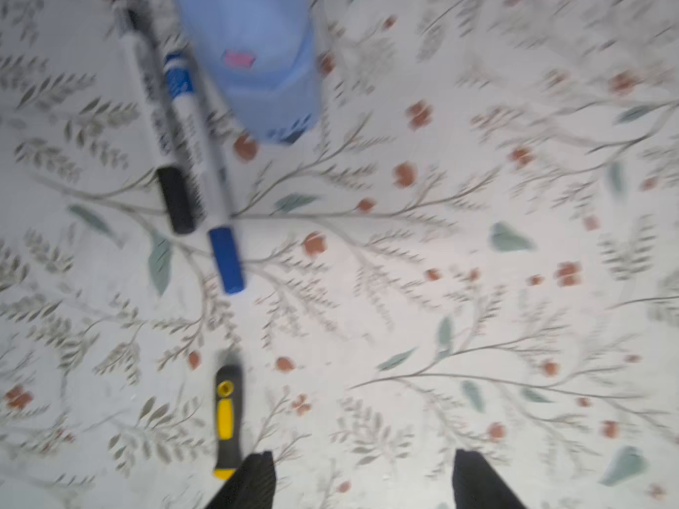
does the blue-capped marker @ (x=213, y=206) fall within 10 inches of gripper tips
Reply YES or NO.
YES
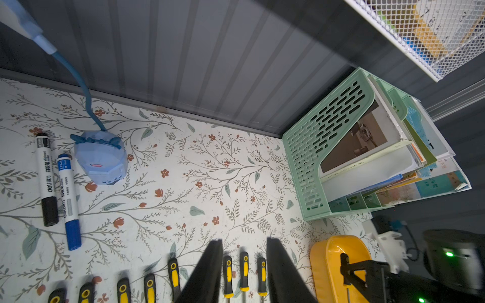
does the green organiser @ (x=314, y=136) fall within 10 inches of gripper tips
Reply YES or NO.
NO
